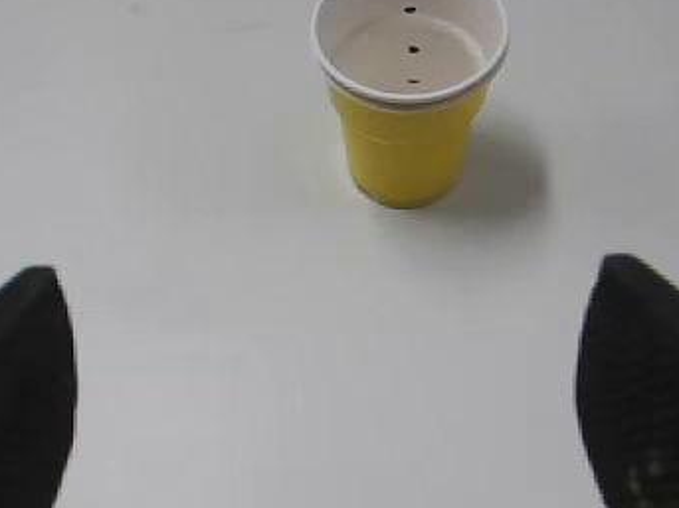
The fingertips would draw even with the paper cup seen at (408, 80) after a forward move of 25.8 cm.
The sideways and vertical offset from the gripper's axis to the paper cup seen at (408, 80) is 3.5 cm to the right and 6.3 cm down.
